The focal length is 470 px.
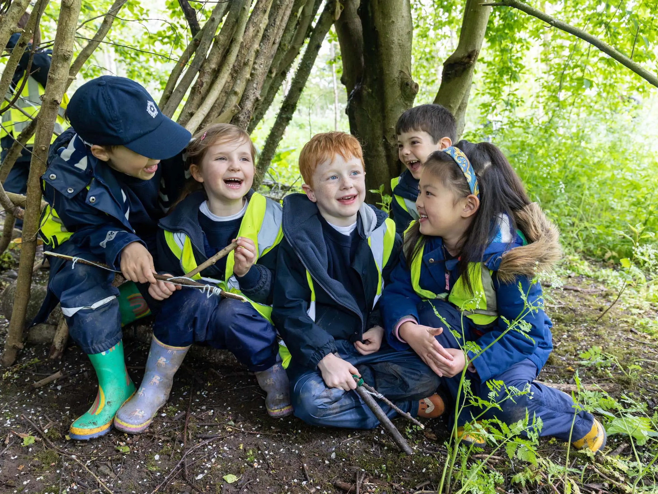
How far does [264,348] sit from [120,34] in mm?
7280

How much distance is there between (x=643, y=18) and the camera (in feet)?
10.5

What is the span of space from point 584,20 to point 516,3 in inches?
59.8

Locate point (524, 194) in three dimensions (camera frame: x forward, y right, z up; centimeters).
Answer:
(203, 84, 23)

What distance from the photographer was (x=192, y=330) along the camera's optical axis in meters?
2.00

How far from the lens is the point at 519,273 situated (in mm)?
1821

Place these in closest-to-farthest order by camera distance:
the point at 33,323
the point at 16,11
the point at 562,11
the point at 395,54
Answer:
the point at 16,11 → the point at 33,323 → the point at 395,54 → the point at 562,11

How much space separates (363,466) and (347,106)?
255 centimetres

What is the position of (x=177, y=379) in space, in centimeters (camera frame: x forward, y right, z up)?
(226, -73, -63)

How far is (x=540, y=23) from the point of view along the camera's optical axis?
435cm

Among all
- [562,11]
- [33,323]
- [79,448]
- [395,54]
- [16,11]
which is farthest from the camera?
[562,11]

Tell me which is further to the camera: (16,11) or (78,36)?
(78,36)

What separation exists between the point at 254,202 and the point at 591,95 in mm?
5728

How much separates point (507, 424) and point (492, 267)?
584 mm

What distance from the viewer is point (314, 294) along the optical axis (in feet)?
6.78

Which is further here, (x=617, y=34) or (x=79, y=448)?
(x=617, y=34)

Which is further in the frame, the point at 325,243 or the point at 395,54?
the point at 395,54

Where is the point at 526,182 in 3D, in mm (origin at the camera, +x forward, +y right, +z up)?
(4296, 1794, 590)

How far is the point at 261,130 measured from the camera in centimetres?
1159

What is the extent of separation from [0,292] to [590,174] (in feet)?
16.7

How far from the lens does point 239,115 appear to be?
2.75 m

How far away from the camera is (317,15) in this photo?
3.64 metres

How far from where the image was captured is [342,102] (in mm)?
23154
